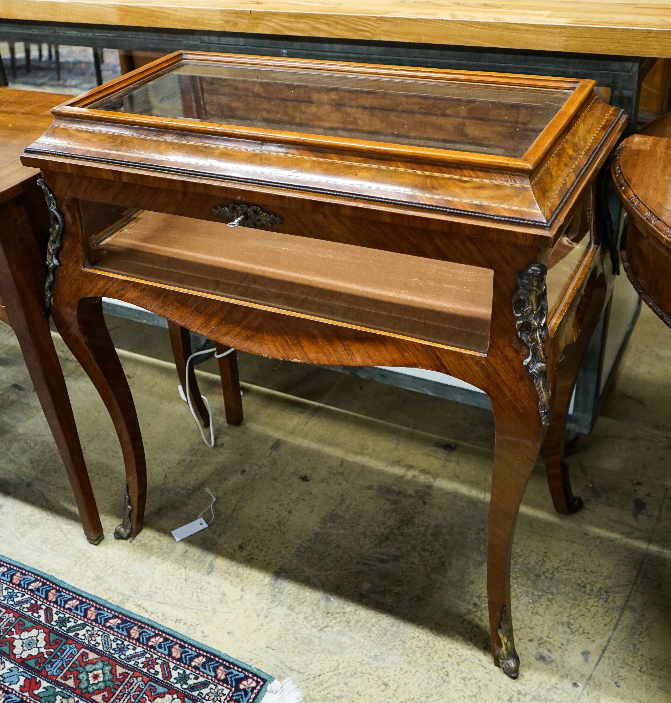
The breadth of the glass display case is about 0.76m.
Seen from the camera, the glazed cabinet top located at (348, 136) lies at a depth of 1.40m.
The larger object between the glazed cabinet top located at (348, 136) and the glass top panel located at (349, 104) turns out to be the glazed cabinet top.
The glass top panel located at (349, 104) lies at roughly 1.51m from the camera.
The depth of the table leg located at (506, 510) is 1.50m.
